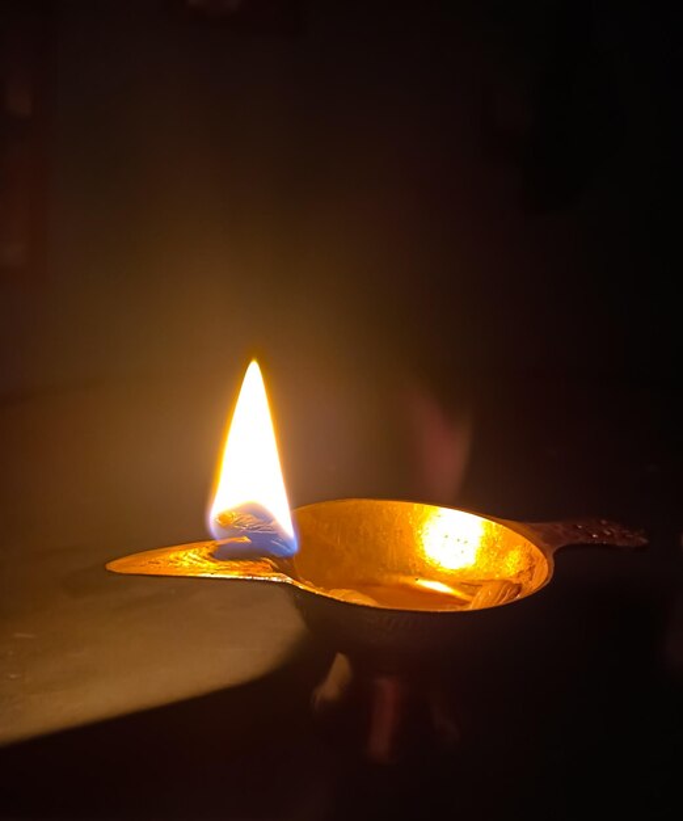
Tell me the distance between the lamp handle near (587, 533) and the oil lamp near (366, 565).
Around 1.9 inches.
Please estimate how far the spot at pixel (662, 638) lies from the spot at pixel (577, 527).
Roughly 1.9 inches in a straight line.
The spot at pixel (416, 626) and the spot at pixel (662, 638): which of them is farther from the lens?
The spot at pixel (662, 638) is the farther one.
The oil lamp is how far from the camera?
12.2 inches.
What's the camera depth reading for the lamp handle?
It's roughly 11.9 inches from the lens.
